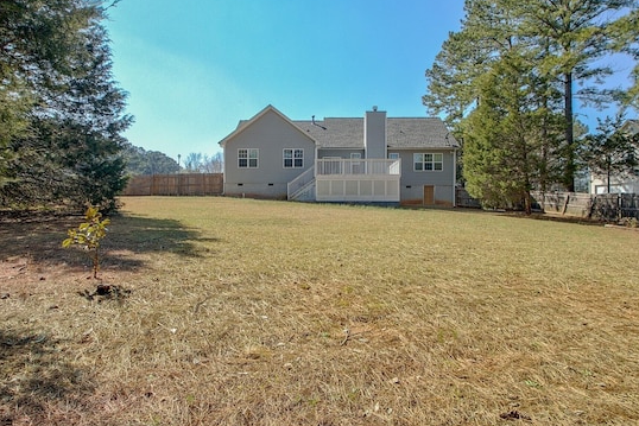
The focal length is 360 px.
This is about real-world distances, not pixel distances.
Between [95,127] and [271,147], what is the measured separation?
533 inches

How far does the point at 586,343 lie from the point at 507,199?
55.8 ft

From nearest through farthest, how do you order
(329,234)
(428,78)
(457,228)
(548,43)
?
(329,234)
(457,228)
(548,43)
(428,78)

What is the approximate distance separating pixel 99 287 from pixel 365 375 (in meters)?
3.15

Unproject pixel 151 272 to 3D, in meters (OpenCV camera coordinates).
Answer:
(-2.28, 0.81, 4.87)

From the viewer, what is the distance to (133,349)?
8.95 feet

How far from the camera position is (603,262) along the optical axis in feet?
20.4

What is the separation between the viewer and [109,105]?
12.2 metres

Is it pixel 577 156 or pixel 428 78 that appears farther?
pixel 428 78

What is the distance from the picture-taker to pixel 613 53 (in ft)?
61.2

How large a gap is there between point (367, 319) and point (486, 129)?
1774cm

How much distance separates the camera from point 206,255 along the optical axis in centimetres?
594

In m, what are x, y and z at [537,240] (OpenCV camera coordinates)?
(5.45, 0.69, 8.94)

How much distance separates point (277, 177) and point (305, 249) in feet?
61.3

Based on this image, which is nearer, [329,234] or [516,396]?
[516,396]

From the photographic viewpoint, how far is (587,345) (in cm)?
290

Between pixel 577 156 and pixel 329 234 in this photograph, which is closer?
pixel 329 234

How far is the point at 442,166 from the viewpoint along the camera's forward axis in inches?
1013

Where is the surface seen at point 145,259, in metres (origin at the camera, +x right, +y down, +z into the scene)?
(-2.74, 0.73, 5.63)

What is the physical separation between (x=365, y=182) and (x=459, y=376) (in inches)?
781

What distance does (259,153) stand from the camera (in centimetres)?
2492

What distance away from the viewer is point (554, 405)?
6.94 feet

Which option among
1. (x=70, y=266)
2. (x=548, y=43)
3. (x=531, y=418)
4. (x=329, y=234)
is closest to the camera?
(x=531, y=418)
